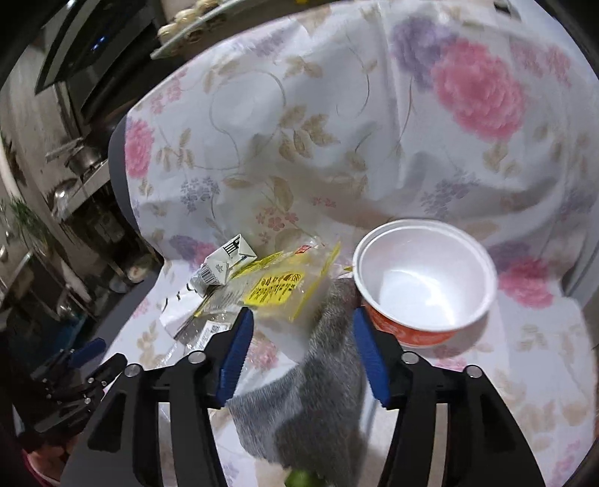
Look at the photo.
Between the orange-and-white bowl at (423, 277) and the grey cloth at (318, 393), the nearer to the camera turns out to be the grey cloth.
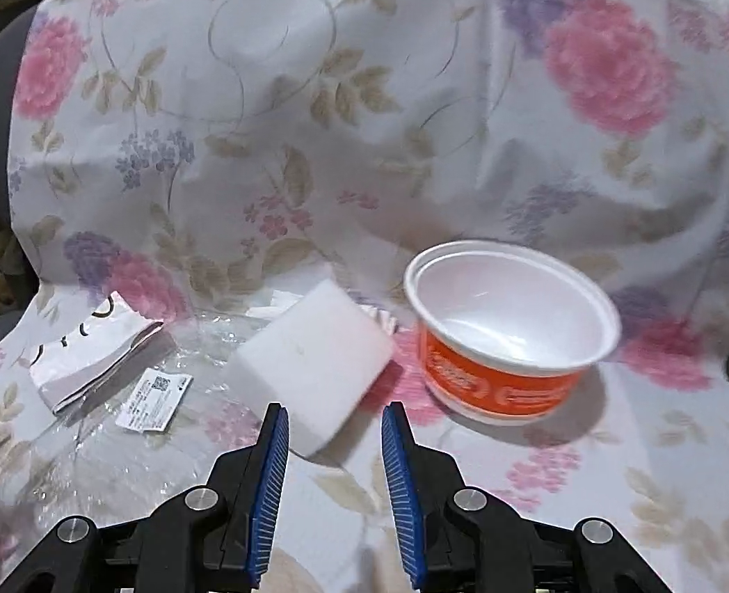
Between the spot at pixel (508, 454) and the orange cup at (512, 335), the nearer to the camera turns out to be the spot at pixel (508, 454).
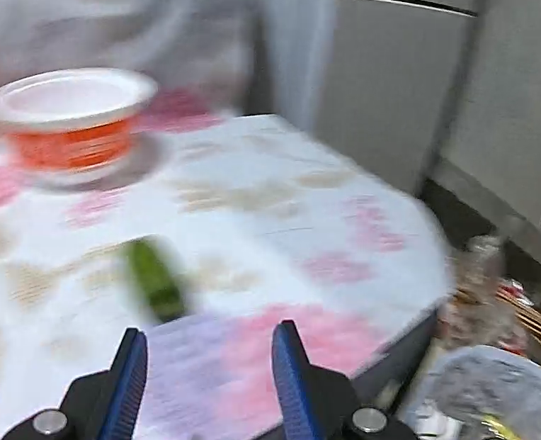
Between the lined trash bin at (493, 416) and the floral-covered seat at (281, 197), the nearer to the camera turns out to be the floral-covered seat.
